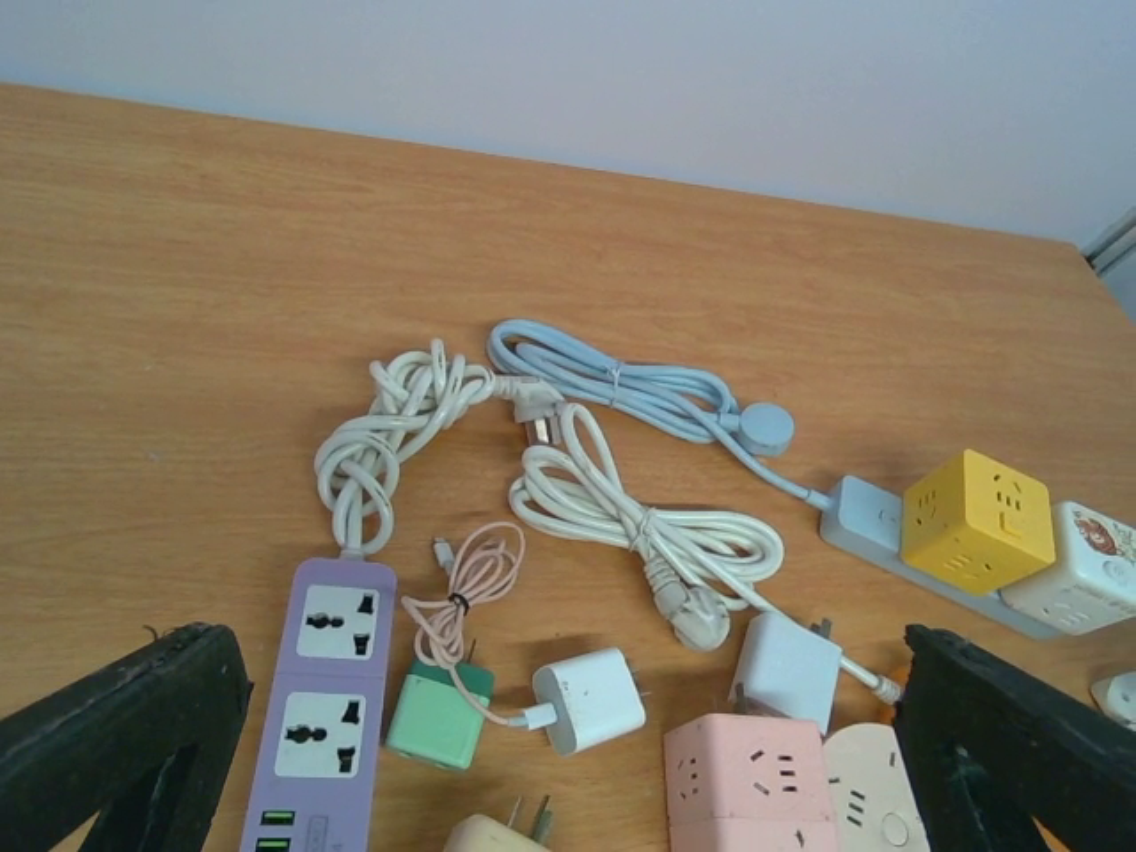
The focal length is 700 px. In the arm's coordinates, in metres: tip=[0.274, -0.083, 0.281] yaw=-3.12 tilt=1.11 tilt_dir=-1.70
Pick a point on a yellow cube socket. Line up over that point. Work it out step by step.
Yellow cube socket: pixel (977, 515)
Going straight down, the gripper lands at: (392, 841)
Gap right in the image: about 0.298 m
Gap up in the image: about 0.164 m
Image right, in the arm's axes = (cos(yaw), sin(yaw)) = (cos(-3.12), sin(-3.12)) = (-1.000, -0.022)
Image up, in the arm's axes = (-sin(yaw), cos(yaw)) = (0.022, -1.000)
Move = gap right * image right + gap up * image up = 0.298 * (-1.000, -0.022) + 0.164 * (0.022, -1.000) = (-0.294, -0.171) m
Target = tip + move = (0.274, -0.083) + (-0.294, -0.171) = (-0.020, -0.254) m
Distance to move = sqrt((-0.294)^2 + (-0.171)^2) = 0.340 m
Lined up to begin with (within 0.02 m)? 0.340 >= 0.02, so no
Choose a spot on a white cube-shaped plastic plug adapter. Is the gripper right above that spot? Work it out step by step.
White cube-shaped plastic plug adapter: pixel (590, 691)
Going straight down, the gripper lands at: (392, 841)
Gap right in the image: about 0.082 m
Gap up in the image: about 0.063 m
Image right, in the arm's axes = (cos(yaw), sin(yaw)) = (cos(-3.12), sin(-3.12)) = (-1.000, -0.022)
Image up, in the arm's axes = (-sin(yaw), cos(yaw)) = (0.022, -1.000)
Move = gap right * image right + gap up * image up = 0.082 * (-1.000, -0.022) + 0.063 * (0.022, -1.000) = (-0.081, -0.065) m
Target = tip + move = (0.274, -0.083) + (-0.081, -0.065) = (0.193, -0.148) m
Distance to move = sqrt((-0.081)^2 + (-0.065)^2) = 0.104 m
Lined up (within 0.02 m)? 0.104 >= 0.02, so no
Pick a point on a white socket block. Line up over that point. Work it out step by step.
White socket block: pixel (1087, 593)
Going straight down, the gripper lands at: (392, 841)
Gap right in the image: about 0.372 m
Gap up in the image: about 0.129 m
Image right, in the arm's axes = (cos(yaw), sin(yaw)) = (cos(-3.12), sin(-3.12)) = (-1.000, -0.022)
Image up, in the arm's axes = (-sin(yaw), cos(yaw)) = (0.022, -1.000)
Move = gap right * image right + gap up * image up = 0.372 * (-1.000, -0.022) + 0.129 * (0.022, -1.000) = (-0.369, -0.137) m
Target = tip + move = (0.274, -0.083) + (-0.369, -0.137) = (-0.095, -0.220) m
Distance to move = sqrt((-0.369)^2 + (-0.137)^2) = 0.394 m
Lined up to begin with (within 0.02 m)? 0.394 >= 0.02, so no
